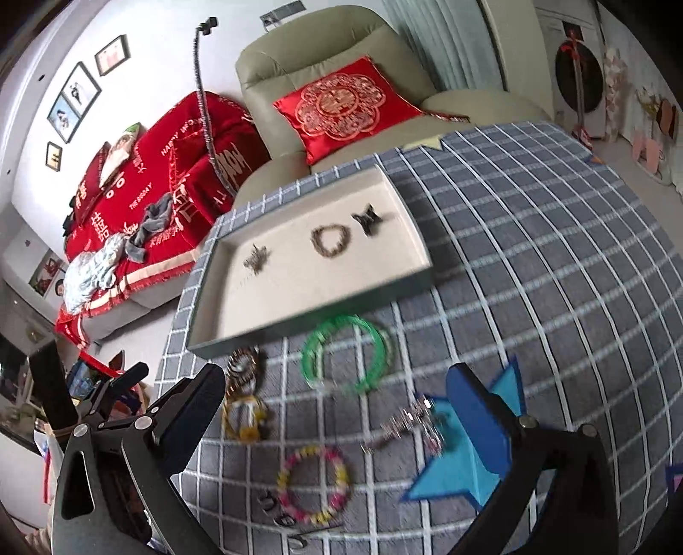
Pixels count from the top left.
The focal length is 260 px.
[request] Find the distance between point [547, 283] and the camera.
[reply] 17.9 centimetres
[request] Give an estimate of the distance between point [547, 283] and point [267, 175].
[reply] 76.9 centimetres
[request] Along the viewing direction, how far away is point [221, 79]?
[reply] 108.4 centimetres
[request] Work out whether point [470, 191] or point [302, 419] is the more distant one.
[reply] Point [470, 191]
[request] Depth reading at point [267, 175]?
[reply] 73.7 centimetres
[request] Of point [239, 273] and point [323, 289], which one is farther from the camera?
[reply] Point [239, 273]
